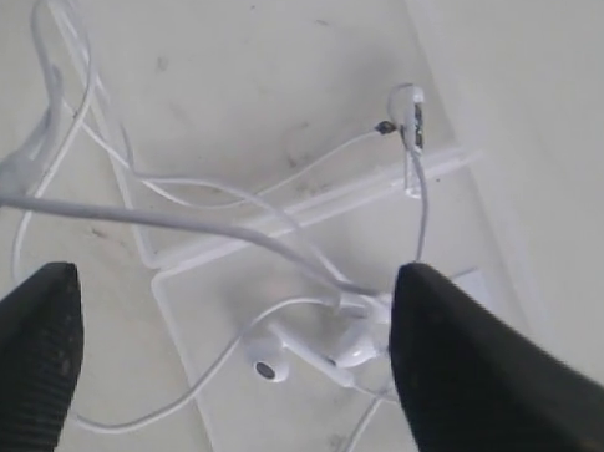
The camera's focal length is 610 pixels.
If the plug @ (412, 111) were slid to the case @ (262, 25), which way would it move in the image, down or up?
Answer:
up
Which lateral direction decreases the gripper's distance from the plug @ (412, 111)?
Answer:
right
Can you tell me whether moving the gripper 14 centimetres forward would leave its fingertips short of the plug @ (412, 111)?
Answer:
No.
